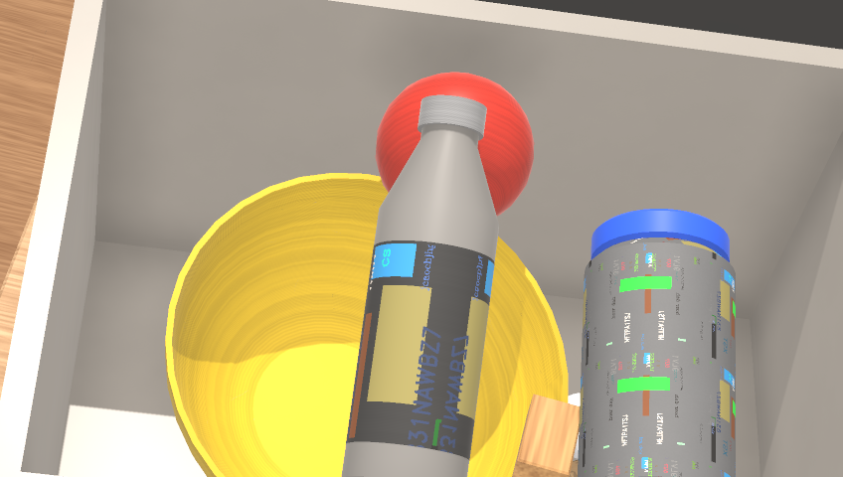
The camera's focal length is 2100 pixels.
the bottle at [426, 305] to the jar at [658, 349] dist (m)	0.115
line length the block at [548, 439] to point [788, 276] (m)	0.229
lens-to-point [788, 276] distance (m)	1.135
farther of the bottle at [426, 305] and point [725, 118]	point [725, 118]
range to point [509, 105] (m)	0.982
